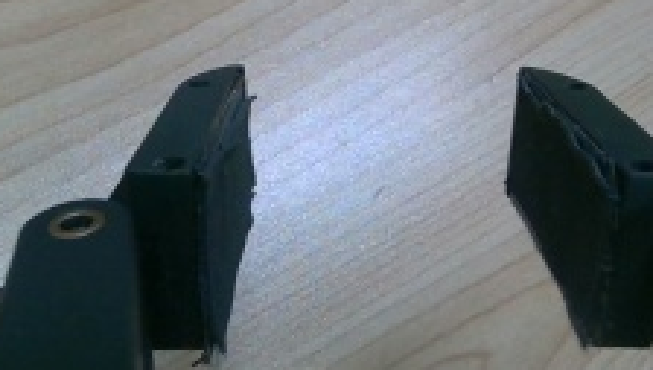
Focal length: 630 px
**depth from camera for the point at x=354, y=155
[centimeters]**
15.0

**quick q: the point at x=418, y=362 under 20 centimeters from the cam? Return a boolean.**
True

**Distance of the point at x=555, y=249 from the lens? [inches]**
3.8

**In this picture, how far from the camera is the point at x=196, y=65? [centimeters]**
15.0

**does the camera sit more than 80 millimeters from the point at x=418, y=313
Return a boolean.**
True

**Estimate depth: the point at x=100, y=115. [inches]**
5.5

